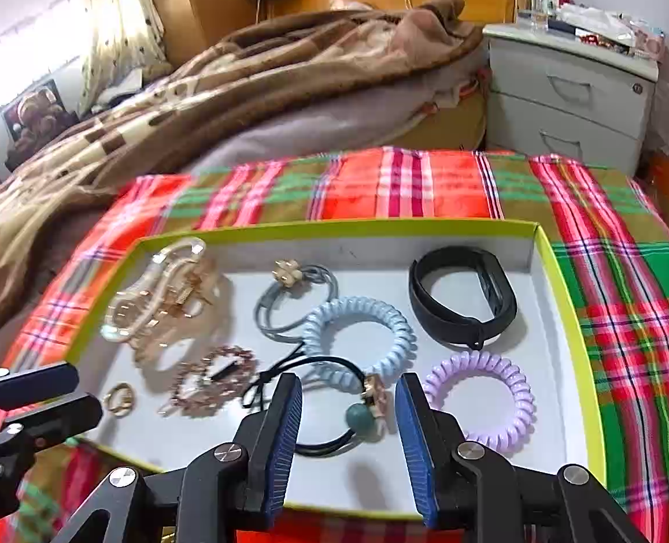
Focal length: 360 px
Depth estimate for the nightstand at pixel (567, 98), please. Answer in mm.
579
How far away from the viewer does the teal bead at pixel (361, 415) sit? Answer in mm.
143
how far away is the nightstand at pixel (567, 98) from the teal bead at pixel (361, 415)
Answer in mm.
788
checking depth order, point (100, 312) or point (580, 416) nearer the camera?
point (580, 416)
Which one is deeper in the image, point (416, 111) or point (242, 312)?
point (416, 111)
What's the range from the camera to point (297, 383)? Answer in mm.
111
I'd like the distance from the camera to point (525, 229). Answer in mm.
185
